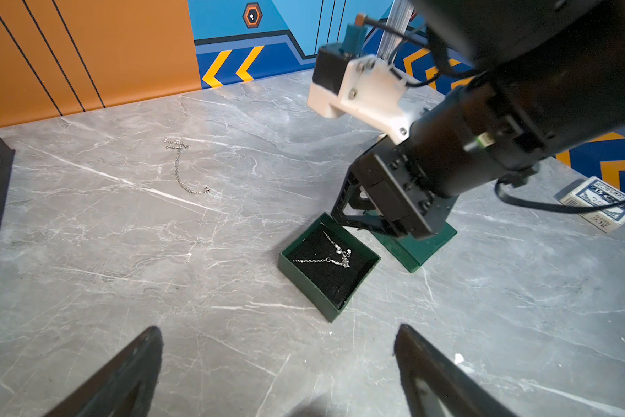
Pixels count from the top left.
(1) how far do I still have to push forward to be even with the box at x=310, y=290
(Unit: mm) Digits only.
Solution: 123
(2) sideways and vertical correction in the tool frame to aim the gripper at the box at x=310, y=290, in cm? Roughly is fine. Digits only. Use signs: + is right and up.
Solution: 3, -10
